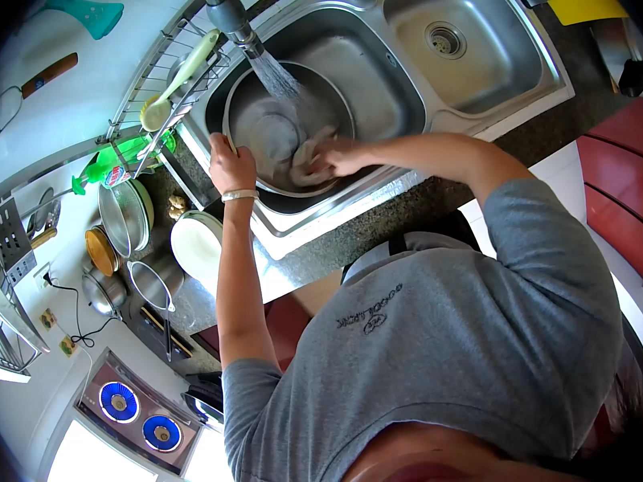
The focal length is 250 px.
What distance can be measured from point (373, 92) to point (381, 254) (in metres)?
0.375

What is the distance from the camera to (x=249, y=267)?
356mm

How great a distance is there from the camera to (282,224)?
532 mm

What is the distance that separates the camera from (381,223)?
0.488 meters

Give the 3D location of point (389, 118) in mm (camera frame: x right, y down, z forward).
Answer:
(163, -297, 525)

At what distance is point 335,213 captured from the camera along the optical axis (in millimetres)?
495

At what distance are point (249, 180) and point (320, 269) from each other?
0.285 m

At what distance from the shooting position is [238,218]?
34.5 centimetres

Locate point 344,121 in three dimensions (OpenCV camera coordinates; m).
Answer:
(0.054, -0.286, 0.539)

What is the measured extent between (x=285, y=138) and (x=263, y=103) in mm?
103

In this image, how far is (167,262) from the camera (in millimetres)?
639

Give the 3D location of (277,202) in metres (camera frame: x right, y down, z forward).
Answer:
(-0.094, -0.081, 0.514)

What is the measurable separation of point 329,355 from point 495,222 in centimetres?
21.9

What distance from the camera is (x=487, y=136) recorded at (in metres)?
0.356

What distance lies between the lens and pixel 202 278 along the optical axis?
0.571 meters

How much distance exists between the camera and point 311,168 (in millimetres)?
528

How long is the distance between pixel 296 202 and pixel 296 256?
13.0 cm
